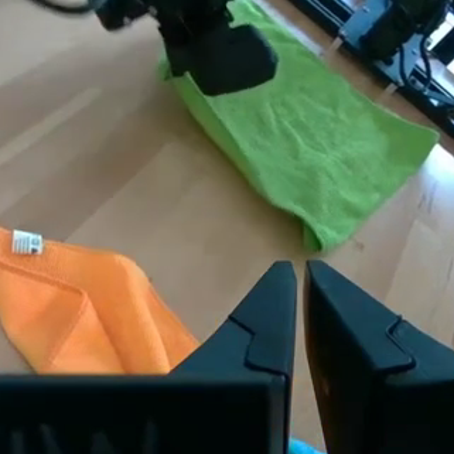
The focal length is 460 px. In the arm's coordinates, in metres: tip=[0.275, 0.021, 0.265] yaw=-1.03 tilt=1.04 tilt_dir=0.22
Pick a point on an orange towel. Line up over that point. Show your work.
Orange towel: at (89, 323)
Spot straight below the gripper: (80, 438)
Offset right in the image: about -0.012 m
Offset up in the image: about 0.070 m
Image right, in the arm's axes = (cos(yaw), sin(yaw)) = (cos(-1.03), sin(-1.03)) = (0.515, -0.857)
Image up, in the arm's axes = (-sin(yaw), cos(yaw)) = (0.857, 0.515)
Move = offset right * image right + offset up * image up = -0.012 * (0.515, -0.857) + 0.070 * (0.857, 0.515) = (0.054, 0.046) m
Goal = tip + move = (0.275, 0.021) + (0.054, 0.046) = (0.329, 0.067) m
Distance to move = sqrt(0.054^2 + 0.046^2) = 0.071 m
Already lined up (within 0.02 m)? 0.071 >= 0.02, so no
